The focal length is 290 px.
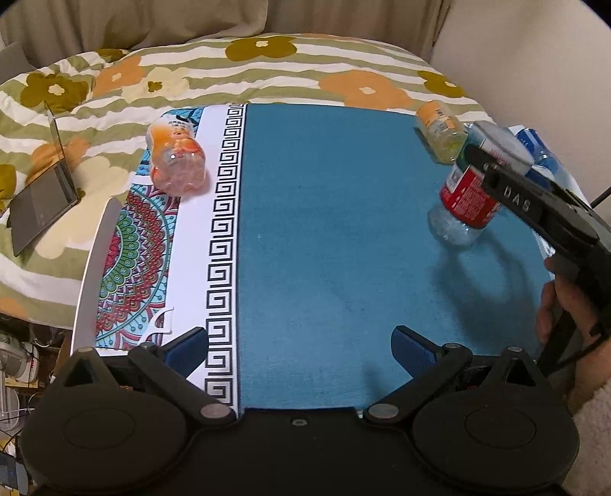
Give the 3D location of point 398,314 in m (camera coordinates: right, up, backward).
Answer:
(0.085, -0.043, -0.231)

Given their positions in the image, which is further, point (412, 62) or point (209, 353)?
point (412, 62)

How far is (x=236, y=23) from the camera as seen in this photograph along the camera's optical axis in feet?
2.889

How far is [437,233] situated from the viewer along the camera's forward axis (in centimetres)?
27.6

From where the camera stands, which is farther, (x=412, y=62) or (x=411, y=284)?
(x=412, y=62)

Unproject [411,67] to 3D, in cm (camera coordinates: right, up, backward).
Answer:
(44.5, 78.3, -86.8)

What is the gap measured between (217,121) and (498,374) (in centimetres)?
38.5

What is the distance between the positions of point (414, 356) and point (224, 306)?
156 millimetres

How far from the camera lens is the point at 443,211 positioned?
246mm

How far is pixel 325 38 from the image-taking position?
0.875m

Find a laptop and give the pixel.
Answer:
[41, 190]

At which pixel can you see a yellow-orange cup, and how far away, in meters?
[438, 131], 0.299 meters

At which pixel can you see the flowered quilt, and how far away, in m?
(267, 76), 0.716 m

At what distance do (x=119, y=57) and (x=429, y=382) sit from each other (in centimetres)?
151.9

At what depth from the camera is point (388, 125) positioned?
357 millimetres

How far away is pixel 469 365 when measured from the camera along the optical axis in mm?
83

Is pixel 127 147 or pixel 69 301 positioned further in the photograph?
pixel 127 147

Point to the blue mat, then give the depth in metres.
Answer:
(325, 228), 0.266 metres

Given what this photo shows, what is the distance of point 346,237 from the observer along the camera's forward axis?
263 millimetres

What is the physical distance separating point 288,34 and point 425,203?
3.694 ft

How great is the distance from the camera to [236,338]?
0.212 m

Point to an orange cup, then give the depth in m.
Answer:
(177, 160), 0.228 m
